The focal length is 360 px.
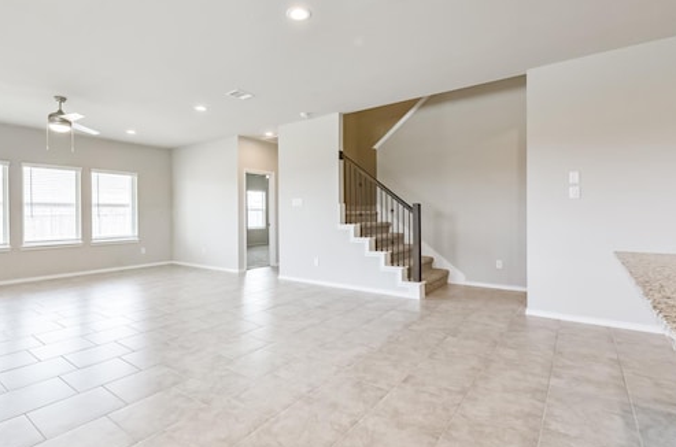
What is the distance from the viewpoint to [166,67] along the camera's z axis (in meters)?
3.75

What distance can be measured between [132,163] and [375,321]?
6600 mm

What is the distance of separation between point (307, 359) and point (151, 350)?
1420 millimetres

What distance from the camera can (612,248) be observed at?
3.77 metres

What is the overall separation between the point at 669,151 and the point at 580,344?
1988mm

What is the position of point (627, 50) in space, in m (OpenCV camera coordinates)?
(2.78, -1.68, 3.62)

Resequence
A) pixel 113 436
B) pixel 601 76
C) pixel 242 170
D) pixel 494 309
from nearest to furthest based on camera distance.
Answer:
pixel 113 436 → pixel 601 76 → pixel 494 309 → pixel 242 170

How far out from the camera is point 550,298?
4103 mm

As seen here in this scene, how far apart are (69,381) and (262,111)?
13.6 ft

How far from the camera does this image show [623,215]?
12.2ft

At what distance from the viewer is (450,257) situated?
6.13m

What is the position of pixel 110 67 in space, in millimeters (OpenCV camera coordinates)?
(-2415, -1647, 3695)

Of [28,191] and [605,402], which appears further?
[28,191]

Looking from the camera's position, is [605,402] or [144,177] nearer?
[605,402]

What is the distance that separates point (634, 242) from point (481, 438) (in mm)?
2821

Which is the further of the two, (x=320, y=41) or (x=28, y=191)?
(x=28, y=191)

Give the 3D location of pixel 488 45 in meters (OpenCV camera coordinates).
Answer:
(1.40, -1.66, 3.44)

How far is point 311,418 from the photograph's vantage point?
220 centimetres

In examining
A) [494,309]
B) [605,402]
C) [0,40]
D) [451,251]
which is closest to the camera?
[605,402]

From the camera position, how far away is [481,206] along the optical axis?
227 inches

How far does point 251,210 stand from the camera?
12211mm

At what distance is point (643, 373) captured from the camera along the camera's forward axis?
2.82 m

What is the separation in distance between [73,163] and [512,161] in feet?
25.7
